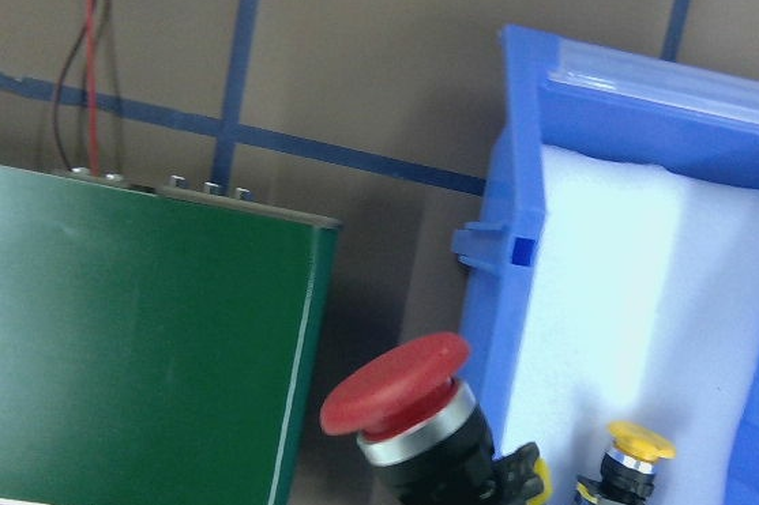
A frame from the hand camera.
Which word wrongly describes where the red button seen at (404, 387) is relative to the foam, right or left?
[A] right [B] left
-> [A] right
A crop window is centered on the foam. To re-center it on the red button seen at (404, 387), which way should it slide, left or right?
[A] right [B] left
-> [B] left
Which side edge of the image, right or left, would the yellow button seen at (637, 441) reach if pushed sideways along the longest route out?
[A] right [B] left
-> [B] left
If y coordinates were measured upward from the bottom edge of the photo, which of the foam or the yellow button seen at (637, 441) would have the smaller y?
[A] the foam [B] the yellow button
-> [B] the yellow button
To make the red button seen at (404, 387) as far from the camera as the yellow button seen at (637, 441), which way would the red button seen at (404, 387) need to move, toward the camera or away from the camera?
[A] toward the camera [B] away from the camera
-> [B] away from the camera
